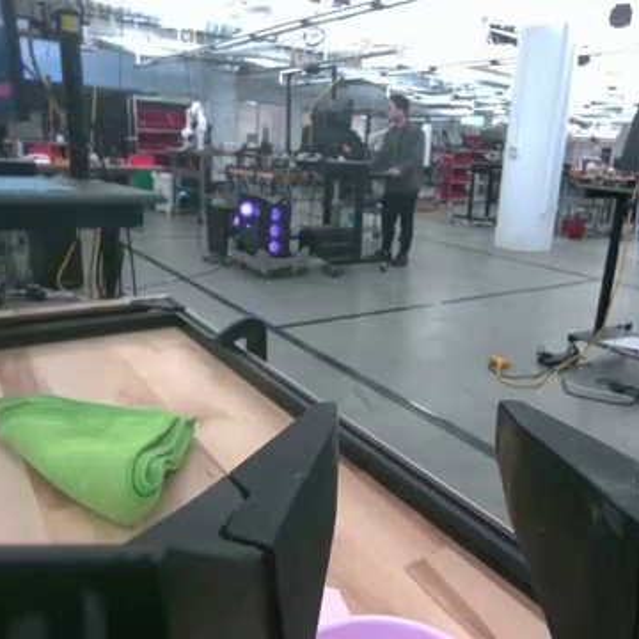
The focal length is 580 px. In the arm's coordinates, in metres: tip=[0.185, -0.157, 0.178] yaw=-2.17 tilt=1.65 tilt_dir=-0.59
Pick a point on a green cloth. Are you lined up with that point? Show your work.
Green cloth: pixel (105, 449)
Going straight down, the gripper lands: below the image
Offset right in the image ~ -0.179 m
Offset up in the image ~ 0.278 m
Image right, in the arm's axes = (cos(yaw), sin(yaw)) = (cos(-2.17), sin(-2.17)) = (-0.564, -0.826)
Image up, in the arm's axes = (-sin(yaw), cos(yaw)) = (0.826, -0.564)
Move = offset right * image right + offset up * image up = -0.179 * (-0.564, -0.826) + 0.278 * (0.826, -0.564) = (0.331, -0.009) m
Target = tip + move = (0.185, -0.157) + (0.331, -0.009) = (0.516, -0.166) m
Distance to move = sqrt(0.331**2 + (-0.009)**2) = 0.331 m
Lined up (within 0.02 m)? 0.331 >= 0.02, so no
